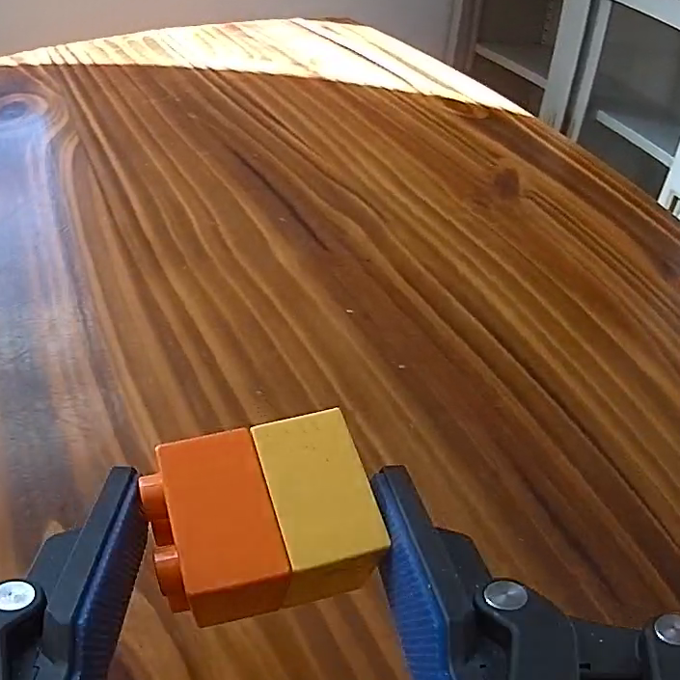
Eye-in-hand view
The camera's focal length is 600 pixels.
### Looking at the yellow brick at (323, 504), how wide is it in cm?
1.8 centimeters.

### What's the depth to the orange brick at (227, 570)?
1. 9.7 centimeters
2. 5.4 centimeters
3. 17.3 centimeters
1.

